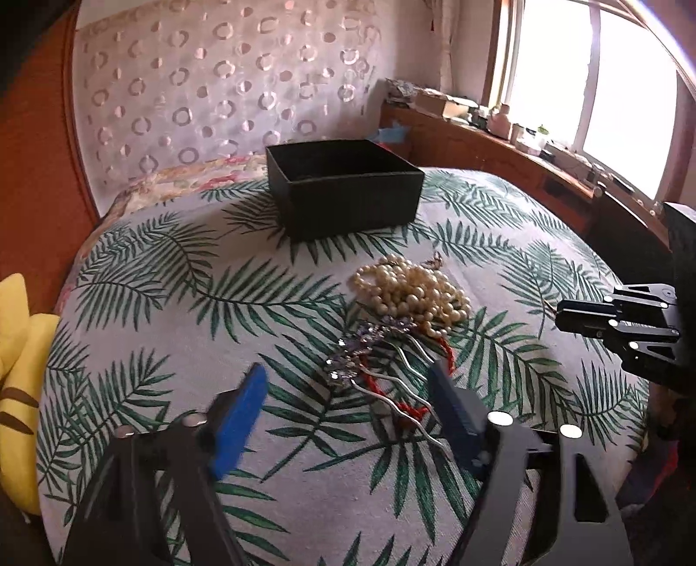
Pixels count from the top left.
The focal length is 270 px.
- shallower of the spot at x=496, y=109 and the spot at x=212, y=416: spot at x=212, y=416
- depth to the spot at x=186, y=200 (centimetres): 27.9
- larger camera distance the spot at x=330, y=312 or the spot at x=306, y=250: spot at x=306, y=250
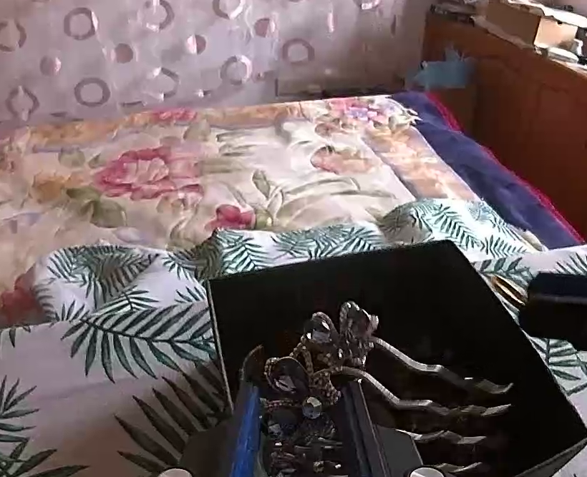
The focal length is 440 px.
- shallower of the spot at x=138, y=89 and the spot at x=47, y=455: spot at x=47, y=455
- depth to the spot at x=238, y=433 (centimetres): 9.2
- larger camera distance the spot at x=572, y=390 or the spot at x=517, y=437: spot at x=572, y=390
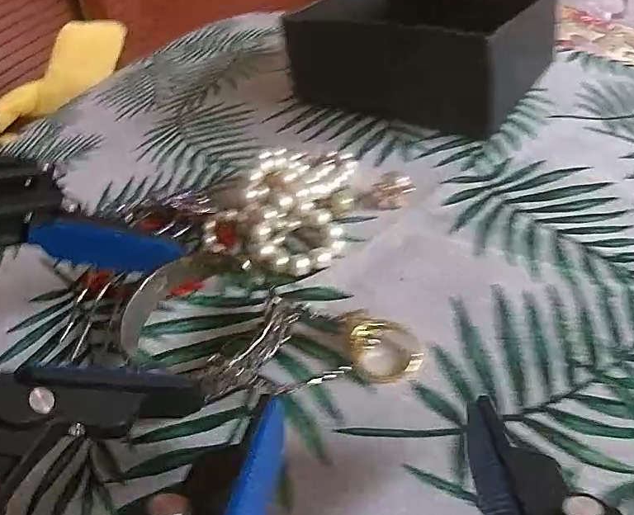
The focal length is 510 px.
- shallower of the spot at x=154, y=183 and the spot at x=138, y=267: spot at x=138, y=267
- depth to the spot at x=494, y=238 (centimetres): 18.8
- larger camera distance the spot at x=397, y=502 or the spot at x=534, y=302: spot at x=534, y=302
